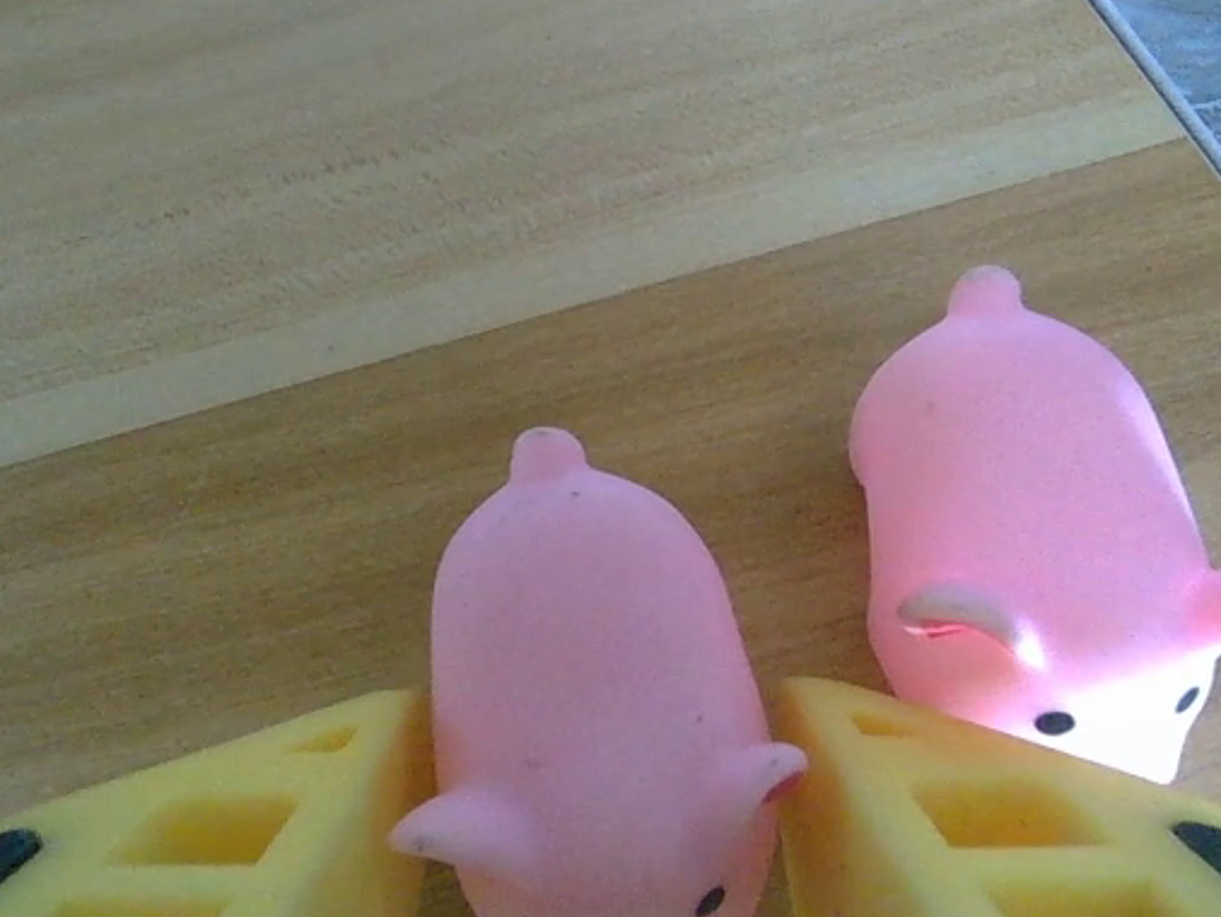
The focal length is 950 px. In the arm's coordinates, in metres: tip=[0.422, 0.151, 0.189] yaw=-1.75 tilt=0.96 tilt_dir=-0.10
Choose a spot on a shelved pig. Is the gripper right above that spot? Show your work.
Shelved pig: at (577, 686)
Where the gripper would land: (602, 729)
Error right in the picture: about 0.000 m
Error up in the picture: about 0.000 m
Picture right, in the arm's axes = (cos(yaw), sin(yaw)) = (cos(-1.75), sin(-1.75)) = (-0.178, -0.984)
Picture up, in the arm's axes = (-sin(yaw), cos(yaw)) = (0.984, -0.178)
Move = error right * picture right + error up * picture up = 0.000 * (-0.178, -0.984) + 0.000 * (0.984, -0.178) = (0.000, 0.000) m
New position = tip + move = (0.422, 0.151) + (0.000, 0.000) = (0.422, 0.151) m
Length of the move = sqrt(0.000^2 + 0.000^2) = 0.000 m
Lined up (within 0.02 m)? 0.000 < 0.02, so yes
